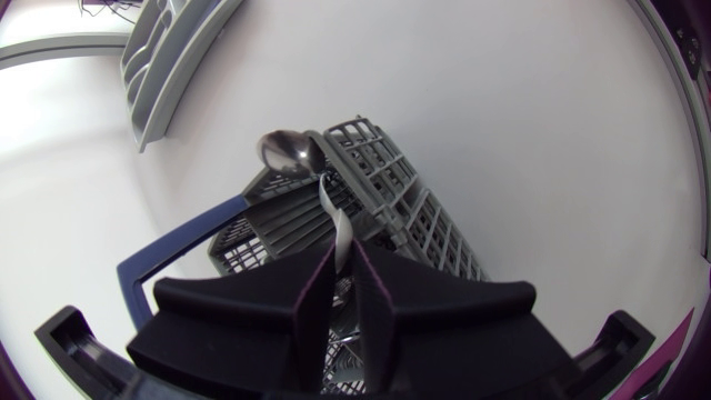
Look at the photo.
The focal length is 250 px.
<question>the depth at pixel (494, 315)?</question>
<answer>4.4 cm</answer>
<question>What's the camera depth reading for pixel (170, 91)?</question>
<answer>30.1 cm</answer>
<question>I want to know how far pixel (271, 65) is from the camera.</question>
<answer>25.5 cm</answer>
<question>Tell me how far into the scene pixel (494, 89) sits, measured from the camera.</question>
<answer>17.1 cm</answer>
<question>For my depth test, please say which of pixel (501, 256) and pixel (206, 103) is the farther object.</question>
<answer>pixel (206, 103)</answer>
